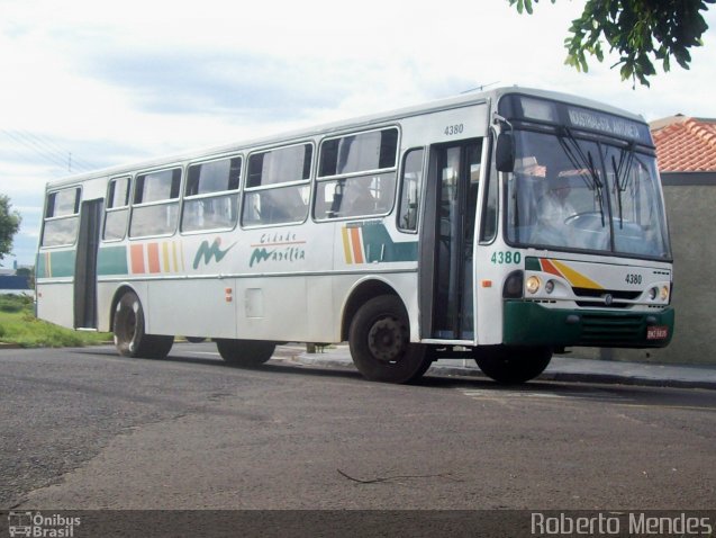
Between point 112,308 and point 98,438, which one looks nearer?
point 98,438

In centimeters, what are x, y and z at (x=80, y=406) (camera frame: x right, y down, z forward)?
(-242, 120, 913)

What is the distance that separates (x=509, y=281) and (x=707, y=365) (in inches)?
310

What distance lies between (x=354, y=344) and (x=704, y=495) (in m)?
6.83

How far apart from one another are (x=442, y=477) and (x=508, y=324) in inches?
180

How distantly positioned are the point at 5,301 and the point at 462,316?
50.2 m

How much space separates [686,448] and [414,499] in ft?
8.76

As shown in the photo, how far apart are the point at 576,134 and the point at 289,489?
6.81m

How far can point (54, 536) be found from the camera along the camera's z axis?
488cm

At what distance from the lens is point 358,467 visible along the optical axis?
6504mm

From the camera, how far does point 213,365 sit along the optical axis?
15900 millimetres

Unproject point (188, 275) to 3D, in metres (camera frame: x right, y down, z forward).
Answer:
(-2.53, 0.09, 15.61)

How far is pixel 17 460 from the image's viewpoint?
6.61 meters

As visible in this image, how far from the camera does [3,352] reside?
17659 mm

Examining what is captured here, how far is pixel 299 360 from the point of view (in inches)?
744

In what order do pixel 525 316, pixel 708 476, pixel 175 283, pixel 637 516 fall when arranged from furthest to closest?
pixel 175 283 > pixel 525 316 > pixel 708 476 > pixel 637 516

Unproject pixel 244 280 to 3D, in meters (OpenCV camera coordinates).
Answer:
(-1.57, 0.16, 14.45)

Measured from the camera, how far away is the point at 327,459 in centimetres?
676

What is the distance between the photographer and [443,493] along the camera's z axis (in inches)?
228

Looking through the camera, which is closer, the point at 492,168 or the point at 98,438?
the point at 98,438

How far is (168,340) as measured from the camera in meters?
17.3

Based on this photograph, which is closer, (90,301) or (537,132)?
(537,132)

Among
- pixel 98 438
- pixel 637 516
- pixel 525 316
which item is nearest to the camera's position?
pixel 637 516
